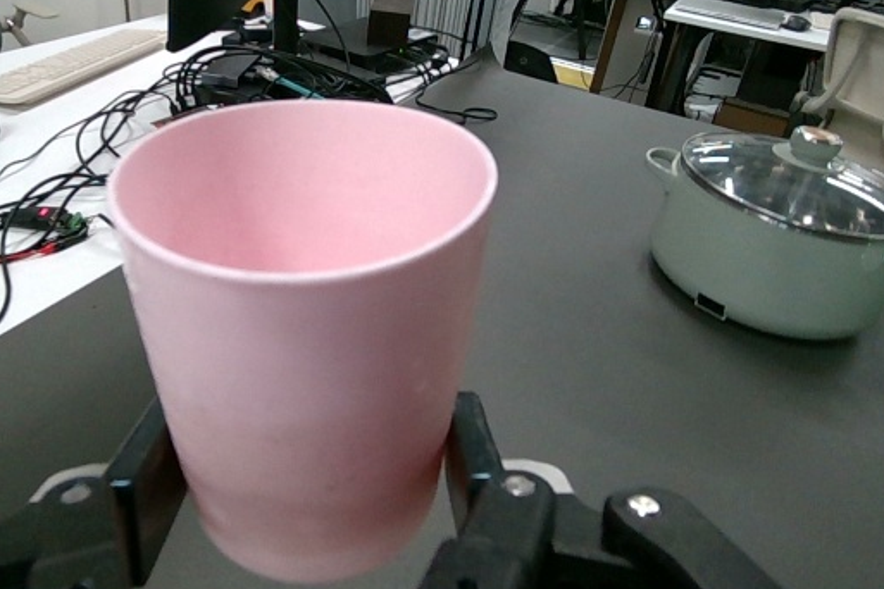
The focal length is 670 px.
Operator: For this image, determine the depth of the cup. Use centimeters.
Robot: 9.3
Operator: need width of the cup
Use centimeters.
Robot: 5.7
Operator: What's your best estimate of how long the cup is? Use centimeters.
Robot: 9.6
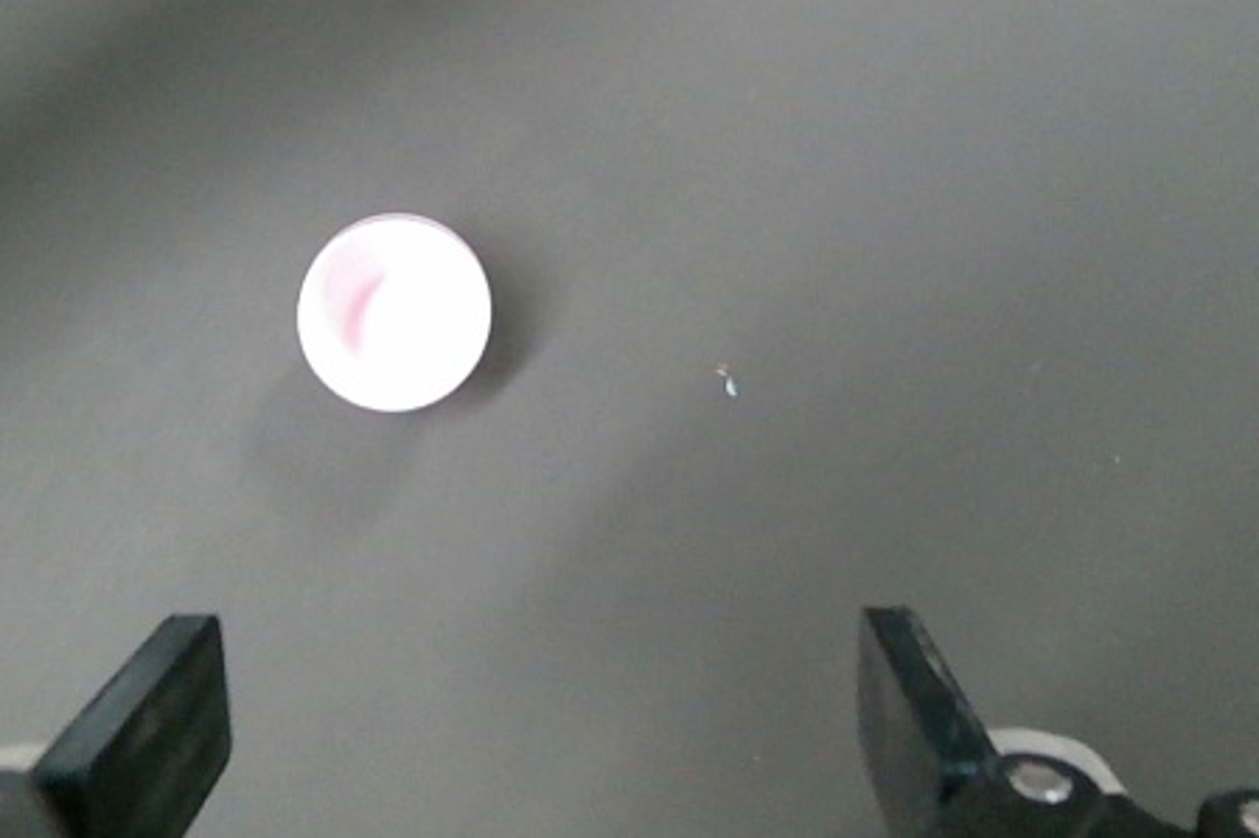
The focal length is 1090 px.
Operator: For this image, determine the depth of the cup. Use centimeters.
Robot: 47.1
